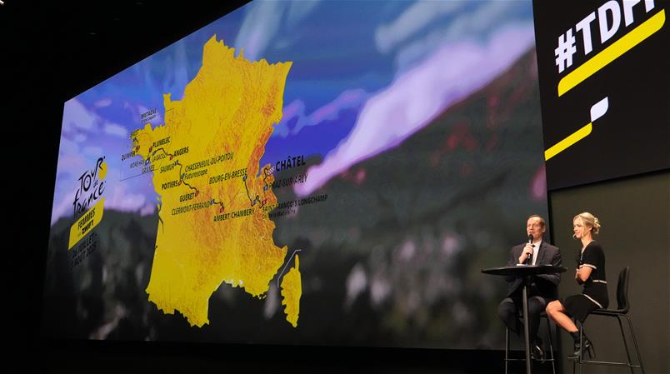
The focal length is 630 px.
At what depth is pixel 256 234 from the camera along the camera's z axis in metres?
5.48

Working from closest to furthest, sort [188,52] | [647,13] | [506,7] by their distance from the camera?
[647,13] → [506,7] → [188,52]

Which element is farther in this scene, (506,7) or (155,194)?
(155,194)

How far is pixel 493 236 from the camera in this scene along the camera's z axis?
4141 millimetres

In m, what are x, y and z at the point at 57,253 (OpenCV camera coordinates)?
(-3.49, 0.84, 7.89)

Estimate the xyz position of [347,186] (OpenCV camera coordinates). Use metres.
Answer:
(0.10, -0.01, 4.97)

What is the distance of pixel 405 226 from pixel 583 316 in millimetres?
1588

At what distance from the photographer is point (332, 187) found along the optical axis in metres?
5.06

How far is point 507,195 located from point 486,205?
6.6 inches

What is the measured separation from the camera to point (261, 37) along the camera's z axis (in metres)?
5.85

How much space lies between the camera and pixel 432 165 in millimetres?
4535

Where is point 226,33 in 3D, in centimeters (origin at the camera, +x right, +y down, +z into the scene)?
(-107, -151, 620)

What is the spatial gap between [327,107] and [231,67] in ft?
4.41

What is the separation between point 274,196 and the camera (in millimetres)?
5441

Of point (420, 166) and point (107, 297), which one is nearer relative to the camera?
point (420, 166)

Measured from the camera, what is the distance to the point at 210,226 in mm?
5918

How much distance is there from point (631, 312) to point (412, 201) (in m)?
1.62

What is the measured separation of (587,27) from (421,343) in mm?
2335

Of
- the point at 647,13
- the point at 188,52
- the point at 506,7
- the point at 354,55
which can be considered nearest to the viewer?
the point at 647,13

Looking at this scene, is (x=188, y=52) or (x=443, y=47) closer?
(x=443, y=47)

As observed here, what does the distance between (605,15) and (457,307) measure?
2.06 meters

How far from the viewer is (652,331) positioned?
3.47 meters

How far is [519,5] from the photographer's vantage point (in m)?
4.28
